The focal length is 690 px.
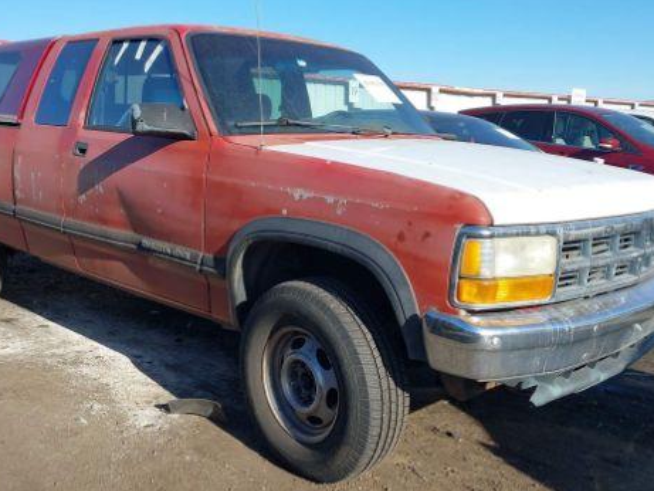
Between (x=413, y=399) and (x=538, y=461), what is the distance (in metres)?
0.78

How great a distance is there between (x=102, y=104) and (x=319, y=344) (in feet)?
6.99

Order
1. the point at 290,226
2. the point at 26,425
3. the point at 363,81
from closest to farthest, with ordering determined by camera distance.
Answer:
the point at 290,226
the point at 26,425
the point at 363,81

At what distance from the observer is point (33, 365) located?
4.25 meters

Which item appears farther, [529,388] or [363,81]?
[363,81]

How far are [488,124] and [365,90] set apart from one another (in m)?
4.55

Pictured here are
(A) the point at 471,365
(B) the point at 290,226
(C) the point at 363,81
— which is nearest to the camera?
(A) the point at 471,365

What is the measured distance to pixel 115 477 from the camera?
9.84ft

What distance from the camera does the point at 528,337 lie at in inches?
96.9

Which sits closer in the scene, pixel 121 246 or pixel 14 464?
pixel 14 464

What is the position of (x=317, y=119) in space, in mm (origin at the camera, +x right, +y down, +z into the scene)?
(-53, -672, 3717)

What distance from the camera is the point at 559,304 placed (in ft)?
8.71

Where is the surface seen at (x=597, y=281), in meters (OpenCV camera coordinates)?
(1.08, 0.14, 2.78)

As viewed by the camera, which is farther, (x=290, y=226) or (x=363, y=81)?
(x=363, y=81)

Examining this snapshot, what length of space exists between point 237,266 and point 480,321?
1200 millimetres

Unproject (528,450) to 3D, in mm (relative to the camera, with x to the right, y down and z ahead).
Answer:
(960, 977, 3316)

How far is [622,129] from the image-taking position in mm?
8837

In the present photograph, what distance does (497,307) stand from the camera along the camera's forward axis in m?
2.51

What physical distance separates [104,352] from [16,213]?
111cm

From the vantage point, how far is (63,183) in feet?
13.7

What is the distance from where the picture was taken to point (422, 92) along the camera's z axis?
16952 mm

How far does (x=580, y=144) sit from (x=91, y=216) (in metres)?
7.03

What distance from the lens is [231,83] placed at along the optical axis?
3561 millimetres
